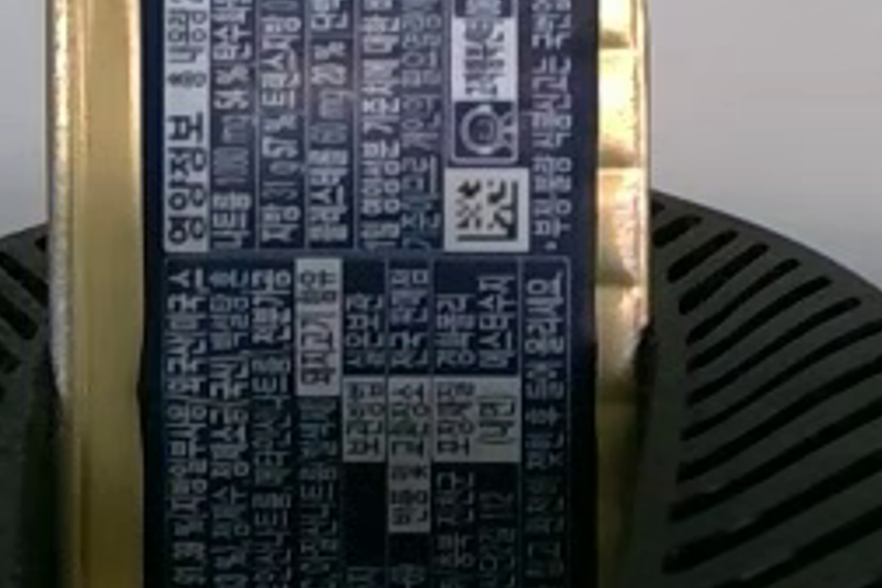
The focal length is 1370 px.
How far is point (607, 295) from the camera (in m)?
0.10
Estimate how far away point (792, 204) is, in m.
0.80
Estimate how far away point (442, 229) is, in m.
0.10
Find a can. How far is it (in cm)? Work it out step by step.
Position in the image: (348, 54)
Opposite edges: (54, 332), (638, 332)
Span in the image = 638 - 54 = 584 px
True span ≈ 4.4 cm
Depth = focal length · true span / span in the image = 1370 · 4.4 / 584 = 10.3 cm
